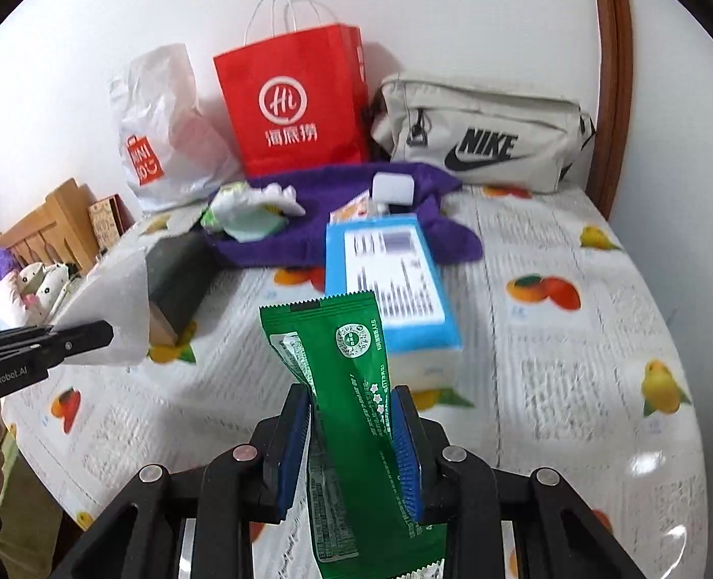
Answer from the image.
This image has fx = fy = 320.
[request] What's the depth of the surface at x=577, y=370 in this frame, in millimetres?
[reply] 214 mm
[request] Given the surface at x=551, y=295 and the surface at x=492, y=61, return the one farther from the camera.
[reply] the surface at x=492, y=61
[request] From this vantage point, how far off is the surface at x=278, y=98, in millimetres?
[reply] 441 mm
